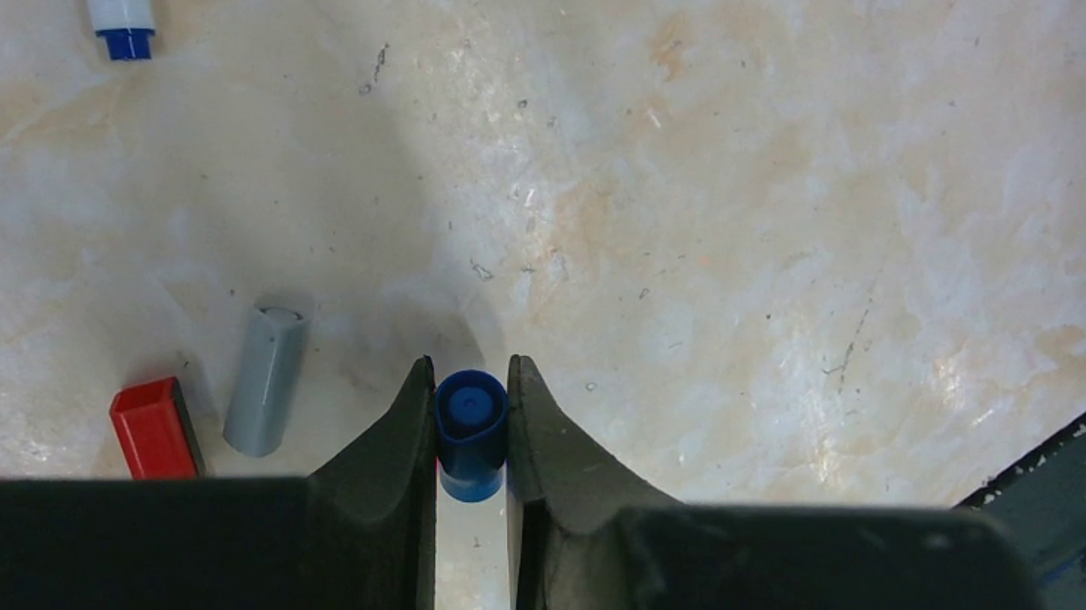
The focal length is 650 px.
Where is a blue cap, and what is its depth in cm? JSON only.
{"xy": [470, 399], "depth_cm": 12.6}
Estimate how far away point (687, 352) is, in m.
0.184
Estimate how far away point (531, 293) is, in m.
0.162
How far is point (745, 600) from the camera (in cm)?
3.1
